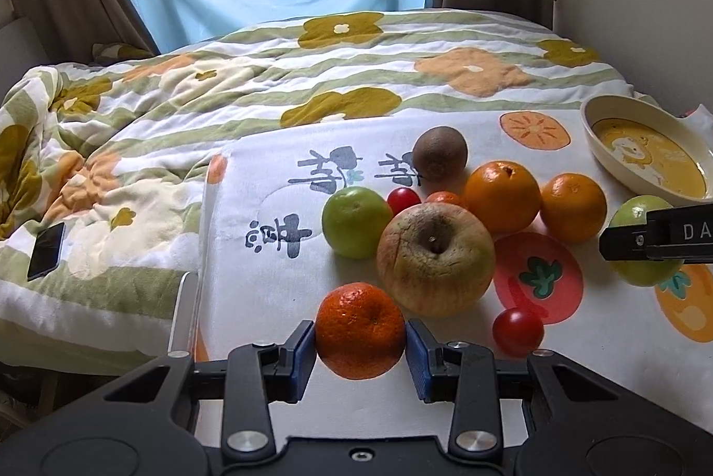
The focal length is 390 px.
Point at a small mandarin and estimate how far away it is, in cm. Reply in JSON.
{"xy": [360, 329], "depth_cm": 13.4}
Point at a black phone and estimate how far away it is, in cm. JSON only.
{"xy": [47, 251], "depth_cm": 55.7}
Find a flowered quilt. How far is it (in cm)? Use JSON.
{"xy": [265, 89], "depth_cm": 89.1}
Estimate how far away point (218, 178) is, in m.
0.357
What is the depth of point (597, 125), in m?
0.387
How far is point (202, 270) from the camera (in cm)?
27.3
